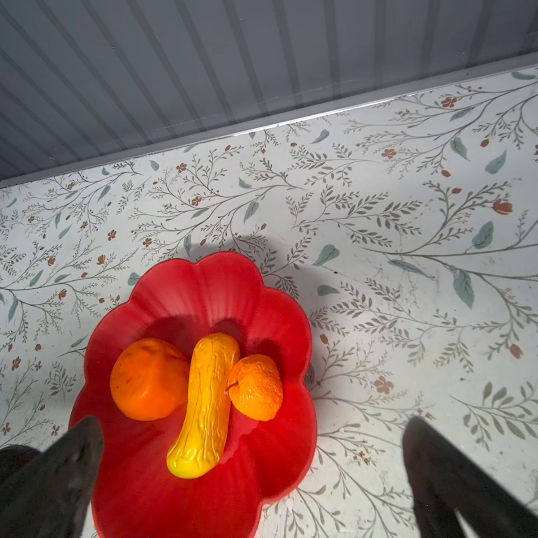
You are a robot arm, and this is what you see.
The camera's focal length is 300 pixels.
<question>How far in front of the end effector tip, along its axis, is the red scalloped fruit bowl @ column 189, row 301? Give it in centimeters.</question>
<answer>22.8cm</answer>
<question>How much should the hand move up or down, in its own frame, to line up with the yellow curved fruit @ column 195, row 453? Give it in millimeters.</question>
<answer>163mm down</answer>
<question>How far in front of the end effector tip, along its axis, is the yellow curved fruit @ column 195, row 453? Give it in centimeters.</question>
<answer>10.0cm</answer>
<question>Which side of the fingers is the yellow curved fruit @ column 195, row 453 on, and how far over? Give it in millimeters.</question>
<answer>47mm to the left</answer>
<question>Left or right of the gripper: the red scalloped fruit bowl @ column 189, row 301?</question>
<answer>left</answer>
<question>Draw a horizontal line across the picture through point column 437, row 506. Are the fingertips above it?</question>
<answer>yes</answer>
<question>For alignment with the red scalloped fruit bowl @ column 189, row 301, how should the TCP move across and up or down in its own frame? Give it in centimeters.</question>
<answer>6.9cm to the left; 10.4cm down</answer>
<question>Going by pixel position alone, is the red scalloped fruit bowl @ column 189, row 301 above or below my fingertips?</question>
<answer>above</answer>
